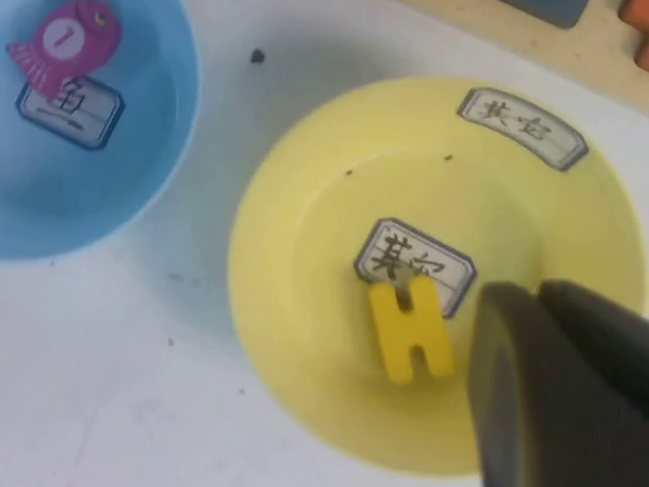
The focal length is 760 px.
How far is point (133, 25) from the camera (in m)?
0.277
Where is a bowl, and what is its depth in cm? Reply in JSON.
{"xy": [283, 196], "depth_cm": 24.6}
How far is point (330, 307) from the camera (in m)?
0.265
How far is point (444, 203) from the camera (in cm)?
26.2
